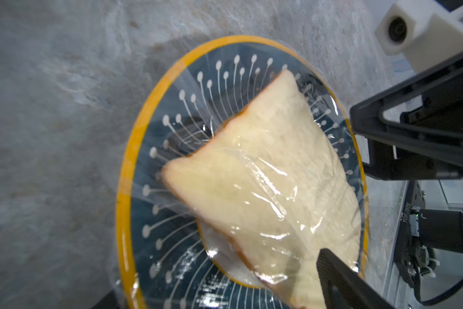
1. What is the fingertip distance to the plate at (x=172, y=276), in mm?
38
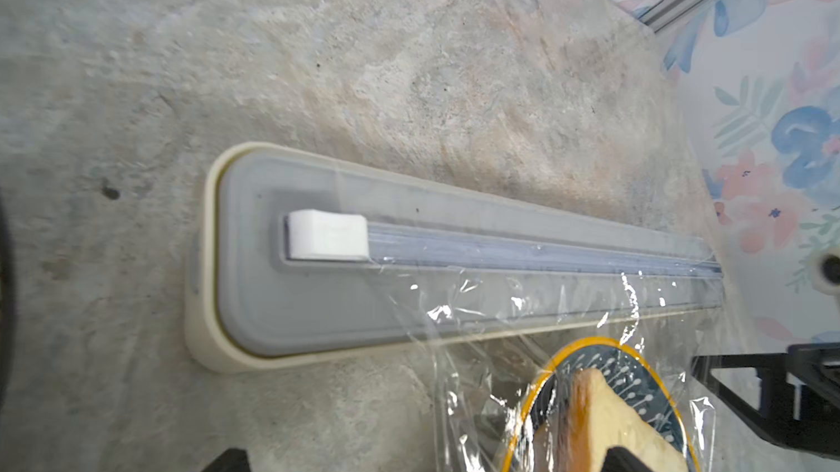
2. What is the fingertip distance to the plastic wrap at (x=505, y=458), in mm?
79
